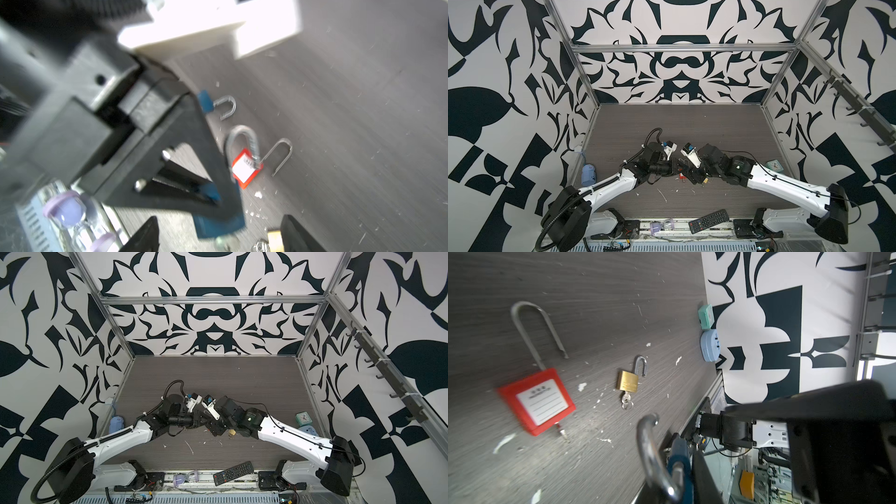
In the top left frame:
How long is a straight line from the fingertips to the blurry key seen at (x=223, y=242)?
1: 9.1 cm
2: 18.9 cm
2
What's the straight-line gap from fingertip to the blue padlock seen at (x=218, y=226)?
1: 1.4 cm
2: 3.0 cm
2
